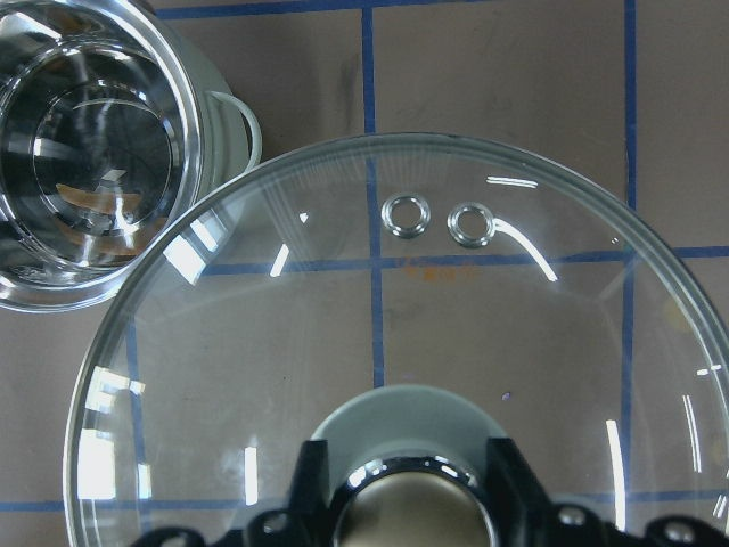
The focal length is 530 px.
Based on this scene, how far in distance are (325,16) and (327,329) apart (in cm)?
28.6

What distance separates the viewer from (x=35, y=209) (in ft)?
1.50

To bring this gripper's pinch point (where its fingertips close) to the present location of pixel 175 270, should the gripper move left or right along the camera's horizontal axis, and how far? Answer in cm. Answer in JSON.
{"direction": "left", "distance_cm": 9.5}

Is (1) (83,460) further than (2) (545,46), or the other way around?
(2) (545,46)

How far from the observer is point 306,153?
0.21 meters

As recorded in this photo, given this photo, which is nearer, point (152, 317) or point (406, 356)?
point (152, 317)

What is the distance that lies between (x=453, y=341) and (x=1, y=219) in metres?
0.41

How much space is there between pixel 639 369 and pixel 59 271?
0.48m

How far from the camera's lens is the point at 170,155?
454mm

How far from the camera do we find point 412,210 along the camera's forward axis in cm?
23.1

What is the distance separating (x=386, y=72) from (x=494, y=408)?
32.7 centimetres

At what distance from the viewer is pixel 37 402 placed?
527 mm

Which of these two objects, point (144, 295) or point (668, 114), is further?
point (668, 114)

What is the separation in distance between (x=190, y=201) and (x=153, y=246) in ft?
0.51

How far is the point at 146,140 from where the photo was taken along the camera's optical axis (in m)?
0.46

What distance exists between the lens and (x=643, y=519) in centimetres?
41.1

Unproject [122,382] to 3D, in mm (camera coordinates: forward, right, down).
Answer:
(219, -104, 47)

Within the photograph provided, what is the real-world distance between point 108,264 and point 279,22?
0.27m

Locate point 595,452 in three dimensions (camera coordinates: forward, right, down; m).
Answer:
(0.454, 0.193, 0.158)

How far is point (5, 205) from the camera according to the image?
0.45 meters

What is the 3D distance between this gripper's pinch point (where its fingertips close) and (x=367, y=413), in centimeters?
2.0

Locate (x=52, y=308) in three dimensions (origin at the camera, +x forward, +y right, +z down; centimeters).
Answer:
(37.9, -23.0, 2.8)

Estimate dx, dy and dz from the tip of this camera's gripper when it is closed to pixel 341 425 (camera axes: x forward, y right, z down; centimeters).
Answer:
(0.2, -2.0, -1.2)

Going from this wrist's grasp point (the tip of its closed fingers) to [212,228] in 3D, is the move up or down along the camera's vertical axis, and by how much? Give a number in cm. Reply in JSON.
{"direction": "up", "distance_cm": 7.8}

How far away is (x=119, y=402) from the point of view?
0.717 ft
